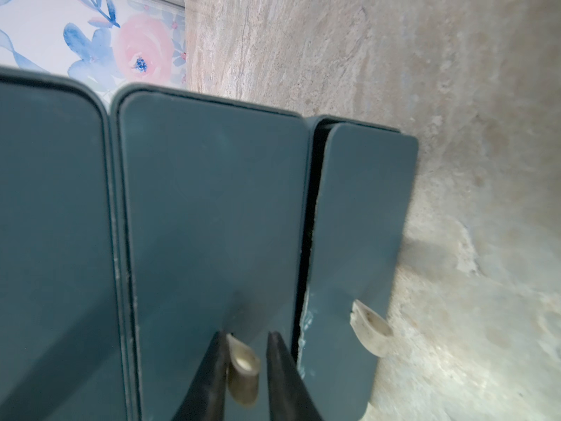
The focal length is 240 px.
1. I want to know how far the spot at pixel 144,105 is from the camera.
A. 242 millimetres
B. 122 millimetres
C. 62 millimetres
C
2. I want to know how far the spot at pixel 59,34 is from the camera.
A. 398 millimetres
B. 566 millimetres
A
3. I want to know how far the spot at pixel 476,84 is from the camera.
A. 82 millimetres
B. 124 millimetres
B
